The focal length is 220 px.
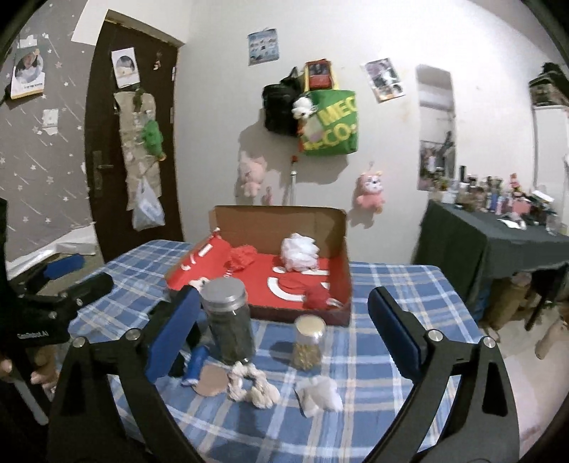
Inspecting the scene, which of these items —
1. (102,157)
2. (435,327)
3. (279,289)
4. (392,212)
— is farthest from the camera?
(392,212)

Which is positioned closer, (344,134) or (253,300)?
(253,300)

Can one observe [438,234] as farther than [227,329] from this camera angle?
Yes

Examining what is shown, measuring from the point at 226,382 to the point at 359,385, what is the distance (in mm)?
177

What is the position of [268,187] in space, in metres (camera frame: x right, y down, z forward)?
(-0.090, -0.259, 1.416)

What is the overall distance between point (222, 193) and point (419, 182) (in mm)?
1369

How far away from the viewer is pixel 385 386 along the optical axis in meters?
0.213

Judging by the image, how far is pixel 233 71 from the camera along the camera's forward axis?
1228 millimetres

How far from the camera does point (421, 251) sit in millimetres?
1257

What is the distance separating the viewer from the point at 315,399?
0.665 feet

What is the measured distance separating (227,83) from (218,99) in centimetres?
13.3

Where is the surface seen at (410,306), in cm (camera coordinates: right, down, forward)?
(25.8, 15.8, 36.7)

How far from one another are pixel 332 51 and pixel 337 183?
2.956ft

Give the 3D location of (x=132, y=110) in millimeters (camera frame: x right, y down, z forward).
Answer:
(-931, -725, 986)

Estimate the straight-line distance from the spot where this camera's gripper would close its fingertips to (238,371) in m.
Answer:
0.192

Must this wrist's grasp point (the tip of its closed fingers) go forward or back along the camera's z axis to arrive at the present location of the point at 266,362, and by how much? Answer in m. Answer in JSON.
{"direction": "forward", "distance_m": 0.149}

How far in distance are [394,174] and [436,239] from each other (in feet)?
1.596

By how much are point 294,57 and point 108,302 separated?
1557 mm

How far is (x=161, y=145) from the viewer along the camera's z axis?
48.07 inches

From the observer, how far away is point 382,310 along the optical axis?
91 millimetres

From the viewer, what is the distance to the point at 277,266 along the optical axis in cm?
54.7

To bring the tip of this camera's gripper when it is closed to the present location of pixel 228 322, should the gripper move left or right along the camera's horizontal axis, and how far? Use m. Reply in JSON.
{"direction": "left", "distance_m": 0.065}

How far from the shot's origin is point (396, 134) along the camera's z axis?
3.759ft

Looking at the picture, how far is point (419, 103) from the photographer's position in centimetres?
103.3

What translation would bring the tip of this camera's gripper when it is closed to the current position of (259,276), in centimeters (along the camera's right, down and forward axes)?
(-5.4, 7.8, 37.4)

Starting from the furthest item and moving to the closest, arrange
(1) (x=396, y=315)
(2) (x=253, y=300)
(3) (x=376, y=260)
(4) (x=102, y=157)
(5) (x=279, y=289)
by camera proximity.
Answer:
(3) (x=376, y=260), (4) (x=102, y=157), (5) (x=279, y=289), (2) (x=253, y=300), (1) (x=396, y=315)
